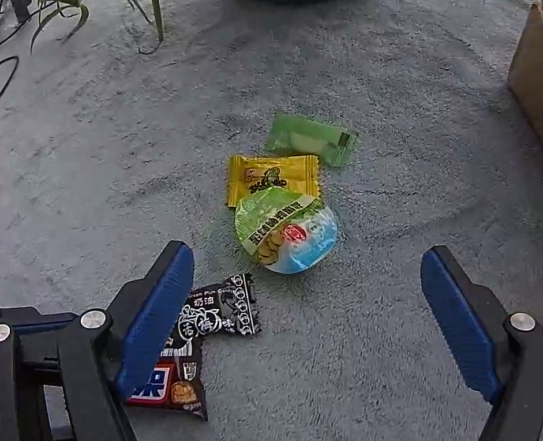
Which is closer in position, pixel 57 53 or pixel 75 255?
pixel 75 255

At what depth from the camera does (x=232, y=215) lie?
7.16 inches

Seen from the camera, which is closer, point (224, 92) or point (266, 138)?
point (266, 138)

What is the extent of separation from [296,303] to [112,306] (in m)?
0.090

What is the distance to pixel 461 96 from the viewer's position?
0.587 ft

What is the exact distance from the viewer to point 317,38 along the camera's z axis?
22.2 centimetres

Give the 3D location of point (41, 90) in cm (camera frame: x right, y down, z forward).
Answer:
(-22.8, -11.3, 27.7)

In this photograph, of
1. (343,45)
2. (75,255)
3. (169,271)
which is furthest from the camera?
(343,45)

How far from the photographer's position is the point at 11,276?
0.649 ft

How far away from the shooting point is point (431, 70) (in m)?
0.191

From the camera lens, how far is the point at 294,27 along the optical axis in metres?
0.231

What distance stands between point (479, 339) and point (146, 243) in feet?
0.538

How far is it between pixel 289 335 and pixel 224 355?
0.032 m

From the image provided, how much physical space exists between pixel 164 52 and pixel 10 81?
0.227m

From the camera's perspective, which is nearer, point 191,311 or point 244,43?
point 191,311

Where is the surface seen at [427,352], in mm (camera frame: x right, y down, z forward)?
(64, 59, 135)

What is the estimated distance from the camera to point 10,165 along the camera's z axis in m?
0.244

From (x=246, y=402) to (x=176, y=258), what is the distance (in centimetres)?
8.0

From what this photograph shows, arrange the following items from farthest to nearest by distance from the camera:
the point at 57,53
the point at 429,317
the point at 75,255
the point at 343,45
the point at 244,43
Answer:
1. the point at 57,53
2. the point at 244,43
3. the point at 343,45
4. the point at 75,255
5. the point at 429,317

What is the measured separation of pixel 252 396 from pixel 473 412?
95 mm

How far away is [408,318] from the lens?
0.143m

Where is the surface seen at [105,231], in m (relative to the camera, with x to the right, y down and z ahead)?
(-0.098, 0.010, 0.195)

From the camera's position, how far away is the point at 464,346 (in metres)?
0.078
